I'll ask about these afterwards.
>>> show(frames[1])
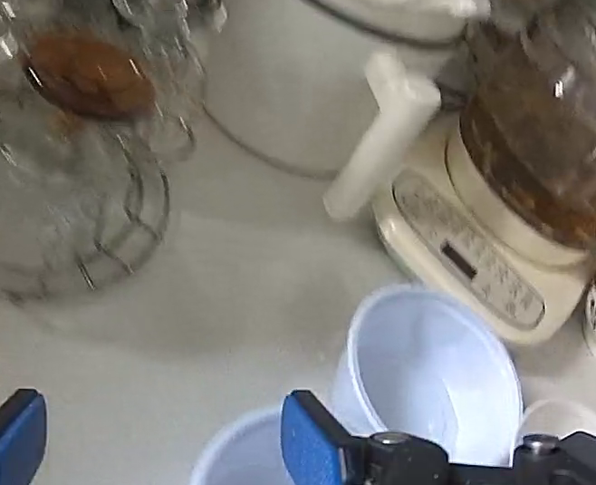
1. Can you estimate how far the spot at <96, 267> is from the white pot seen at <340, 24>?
About 202 millimeters
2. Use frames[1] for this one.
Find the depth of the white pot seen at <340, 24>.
About 396 millimeters
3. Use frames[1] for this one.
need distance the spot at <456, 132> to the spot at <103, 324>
About 307 millimeters
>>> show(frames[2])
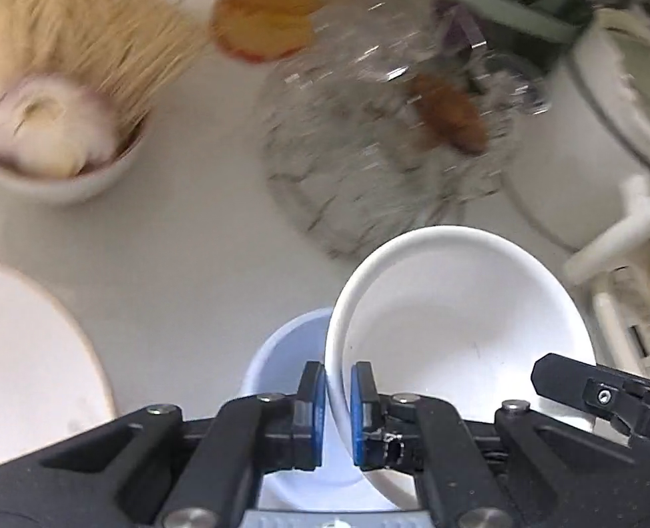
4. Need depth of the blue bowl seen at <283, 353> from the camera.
About 273 millimeters
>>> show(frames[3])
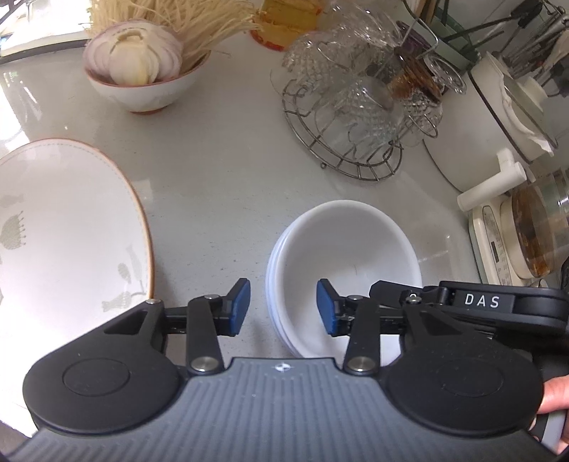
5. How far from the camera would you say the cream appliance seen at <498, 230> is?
About 317 millimeters
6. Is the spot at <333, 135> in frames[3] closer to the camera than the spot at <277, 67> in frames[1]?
Yes
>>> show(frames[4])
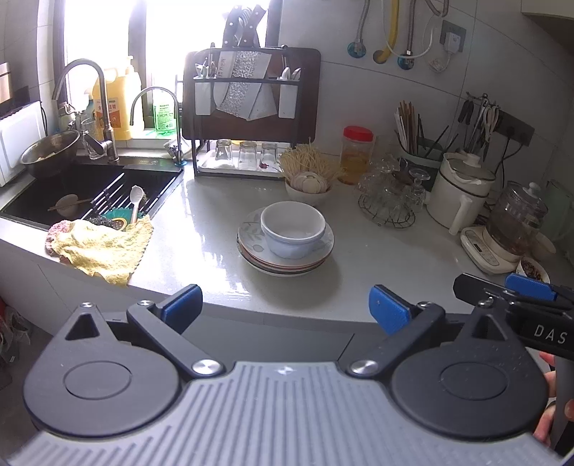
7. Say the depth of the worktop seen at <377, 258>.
About 571 millimeters
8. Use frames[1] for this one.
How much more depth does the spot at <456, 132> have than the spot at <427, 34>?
About 108 millimeters
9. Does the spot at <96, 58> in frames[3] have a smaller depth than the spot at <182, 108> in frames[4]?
Yes
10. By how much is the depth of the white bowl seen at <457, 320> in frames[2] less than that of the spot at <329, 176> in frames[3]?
62 millimeters
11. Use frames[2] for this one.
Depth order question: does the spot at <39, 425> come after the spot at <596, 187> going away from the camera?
No
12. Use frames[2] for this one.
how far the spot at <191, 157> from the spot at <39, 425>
About 218 millimeters
